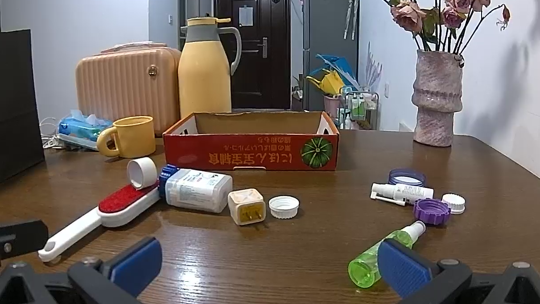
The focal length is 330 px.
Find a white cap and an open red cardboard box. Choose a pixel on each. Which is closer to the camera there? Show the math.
White cap: pixel (283, 206), depth ≈ 45.2 cm
Open red cardboard box: pixel (251, 147), depth ≈ 60.4 cm
Compare the depths: 45.2 < 60.4
Answer: white cap
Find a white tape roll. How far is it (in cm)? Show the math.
Location: (142, 172)
Edge pixels: (139, 158), (145, 187)
Apparent span = sqrt((145 - 139)^2 + (187 - 158)^2) = 30 px
Real span ≈ 4.2 cm
Depth = focal length * real span / apparent span = 330 * 4.2 / 30 = 46.2 cm
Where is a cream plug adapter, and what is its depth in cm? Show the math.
Location: (246, 206)
Edge pixels: (230, 210), (265, 202)
Apparent span = sqrt((265 - 230)^2 + (210 - 202)^2) = 36 px
Real span ≈ 4.8 cm
Depth = focal length * real span / apparent span = 330 * 4.8 / 36 = 44.0 cm
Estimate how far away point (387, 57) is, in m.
2.047
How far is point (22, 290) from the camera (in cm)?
6.7
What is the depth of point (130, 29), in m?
2.801
